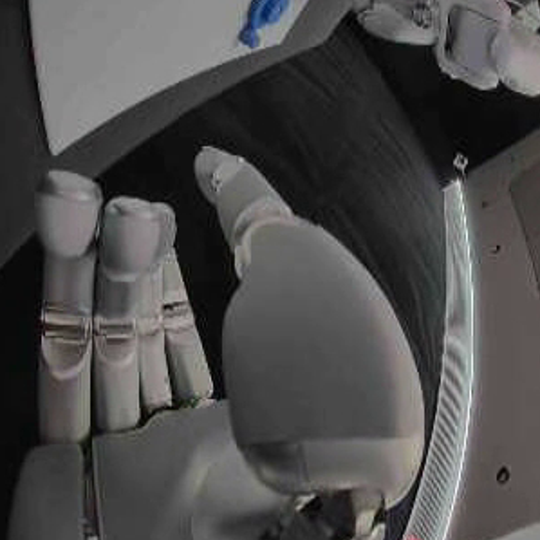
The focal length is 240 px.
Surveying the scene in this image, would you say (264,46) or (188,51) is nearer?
(188,51)

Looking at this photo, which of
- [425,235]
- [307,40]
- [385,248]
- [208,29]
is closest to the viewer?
[208,29]

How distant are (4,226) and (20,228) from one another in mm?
23

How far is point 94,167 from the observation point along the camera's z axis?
0.202 metres

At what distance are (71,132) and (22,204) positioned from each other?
0.246 ft

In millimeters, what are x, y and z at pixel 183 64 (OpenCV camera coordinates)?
(-77, -162, 193)

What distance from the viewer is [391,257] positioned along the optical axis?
1.245m

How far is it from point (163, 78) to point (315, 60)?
1529 millimetres

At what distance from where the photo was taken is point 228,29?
207 millimetres

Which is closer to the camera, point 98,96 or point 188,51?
point 98,96

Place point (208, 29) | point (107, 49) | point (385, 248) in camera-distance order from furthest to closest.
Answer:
point (385, 248) > point (208, 29) > point (107, 49)

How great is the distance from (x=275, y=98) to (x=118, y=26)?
99.1 centimetres

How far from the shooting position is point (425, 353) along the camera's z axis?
1.270 meters

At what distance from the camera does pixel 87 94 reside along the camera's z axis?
0.384 feet

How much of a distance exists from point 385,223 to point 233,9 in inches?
51.24

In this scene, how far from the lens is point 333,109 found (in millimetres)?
1275

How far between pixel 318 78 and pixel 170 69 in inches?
55.22

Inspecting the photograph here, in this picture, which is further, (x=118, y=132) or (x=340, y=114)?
(x=340, y=114)

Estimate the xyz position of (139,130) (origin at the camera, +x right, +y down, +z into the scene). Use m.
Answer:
(-0.146, -0.132, 0.236)

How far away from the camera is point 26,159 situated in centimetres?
11.0

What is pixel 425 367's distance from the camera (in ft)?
4.053

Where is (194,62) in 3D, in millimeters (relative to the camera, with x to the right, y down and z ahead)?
(-70, -173, 206)

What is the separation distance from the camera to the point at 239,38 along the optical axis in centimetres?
23.8
